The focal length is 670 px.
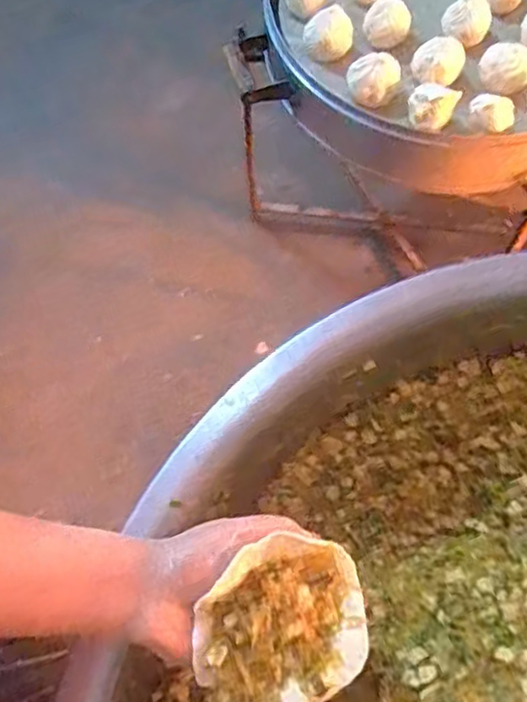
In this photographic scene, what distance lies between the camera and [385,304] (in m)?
0.504

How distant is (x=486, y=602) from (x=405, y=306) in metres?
0.220

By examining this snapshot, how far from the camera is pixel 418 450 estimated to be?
1.971 ft

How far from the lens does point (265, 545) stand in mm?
410

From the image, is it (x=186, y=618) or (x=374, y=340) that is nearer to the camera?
(x=186, y=618)

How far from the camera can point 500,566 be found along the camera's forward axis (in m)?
0.521

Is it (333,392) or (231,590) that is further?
(333,392)

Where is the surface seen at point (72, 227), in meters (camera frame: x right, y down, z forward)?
(-0.436, -0.283, 1.514)

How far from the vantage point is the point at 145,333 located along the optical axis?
1.436m

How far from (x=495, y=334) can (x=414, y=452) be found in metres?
0.128

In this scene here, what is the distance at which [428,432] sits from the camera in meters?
0.598

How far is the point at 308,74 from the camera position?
3.024 ft

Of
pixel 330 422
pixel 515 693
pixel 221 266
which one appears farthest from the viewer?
pixel 221 266

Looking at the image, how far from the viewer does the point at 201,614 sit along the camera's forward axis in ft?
1.338

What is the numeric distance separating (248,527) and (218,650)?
0.069 meters

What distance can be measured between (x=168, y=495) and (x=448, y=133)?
64.2 centimetres

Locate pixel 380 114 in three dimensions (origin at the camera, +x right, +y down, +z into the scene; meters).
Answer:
(0.159, -0.320, 0.876)

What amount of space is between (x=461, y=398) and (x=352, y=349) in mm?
134

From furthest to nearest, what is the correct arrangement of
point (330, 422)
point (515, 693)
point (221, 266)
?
point (221, 266)
point (330, 422)
point (515, 693)

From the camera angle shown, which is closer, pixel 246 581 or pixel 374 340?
pixel 246 581

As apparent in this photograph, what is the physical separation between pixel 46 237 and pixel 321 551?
49.57 inches

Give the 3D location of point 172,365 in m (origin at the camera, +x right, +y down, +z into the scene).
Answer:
(-0.189, 0.027, 1.407)

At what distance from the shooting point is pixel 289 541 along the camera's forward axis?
16.31 inches
